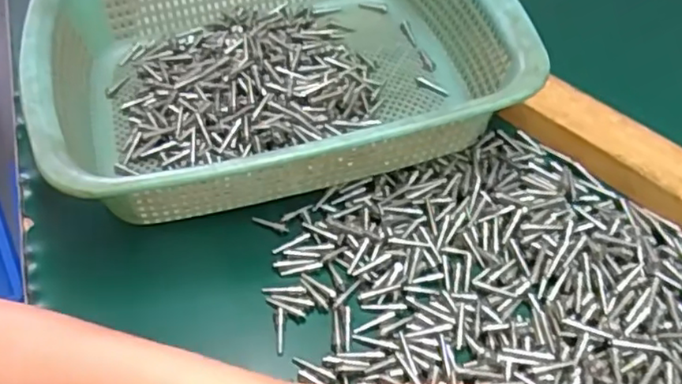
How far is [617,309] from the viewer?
1.157ft

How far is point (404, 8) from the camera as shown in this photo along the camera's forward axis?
0.476 metres

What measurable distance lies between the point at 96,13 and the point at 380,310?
11.30 inches

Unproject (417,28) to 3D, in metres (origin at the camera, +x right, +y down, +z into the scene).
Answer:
(0.057, -0.123, 0.470)

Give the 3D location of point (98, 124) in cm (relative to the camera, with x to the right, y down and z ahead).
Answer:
(-16.1, -4.4, 40.0)

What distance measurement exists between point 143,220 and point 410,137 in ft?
0.537

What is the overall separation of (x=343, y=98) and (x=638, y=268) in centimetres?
19.6

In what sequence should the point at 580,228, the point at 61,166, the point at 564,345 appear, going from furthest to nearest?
the point at 580,228 > the point at 564,345 > the point at 61,166

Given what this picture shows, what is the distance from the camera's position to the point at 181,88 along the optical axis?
0.417m

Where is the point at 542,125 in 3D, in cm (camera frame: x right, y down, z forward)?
(13.3, -4.5, 43.1)

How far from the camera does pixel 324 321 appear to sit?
0.349 meters

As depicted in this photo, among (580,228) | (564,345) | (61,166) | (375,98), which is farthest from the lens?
(375,98)

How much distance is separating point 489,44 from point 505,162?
0.078 metres

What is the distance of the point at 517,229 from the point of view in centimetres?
38.2

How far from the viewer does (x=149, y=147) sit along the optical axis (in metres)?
0.397

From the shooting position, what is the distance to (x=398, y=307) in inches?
14.05

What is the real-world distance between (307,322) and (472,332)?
0.290ft

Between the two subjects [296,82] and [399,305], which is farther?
[296,82]

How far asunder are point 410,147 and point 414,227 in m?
0.047

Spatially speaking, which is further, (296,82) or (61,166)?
(296,82)

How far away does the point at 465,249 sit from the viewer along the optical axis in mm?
383

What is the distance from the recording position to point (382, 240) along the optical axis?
373 millimetres

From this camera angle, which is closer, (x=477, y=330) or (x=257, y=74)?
(x=477, y=330)
